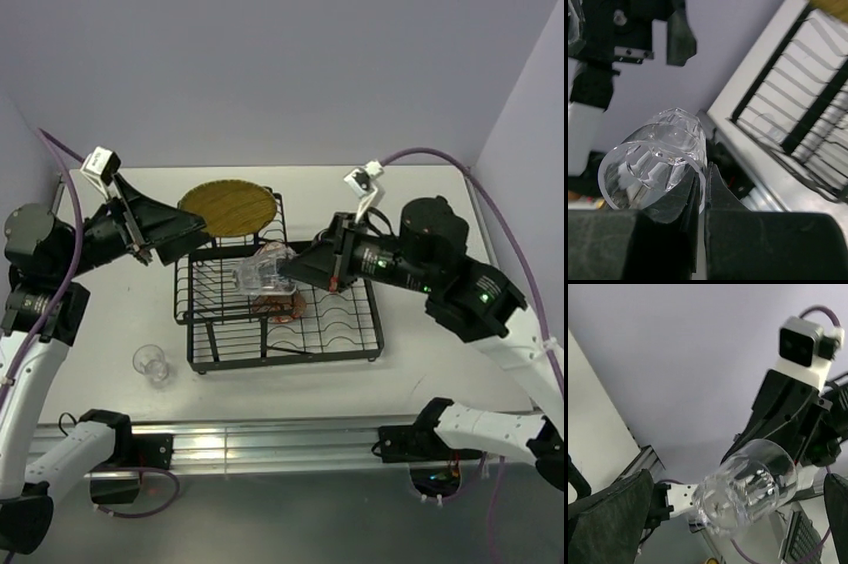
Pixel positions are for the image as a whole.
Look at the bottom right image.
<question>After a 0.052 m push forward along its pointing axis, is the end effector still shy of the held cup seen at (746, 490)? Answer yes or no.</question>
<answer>no</answer>
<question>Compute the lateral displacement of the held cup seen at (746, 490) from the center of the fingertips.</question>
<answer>0.004 m right, approximately.</answer>
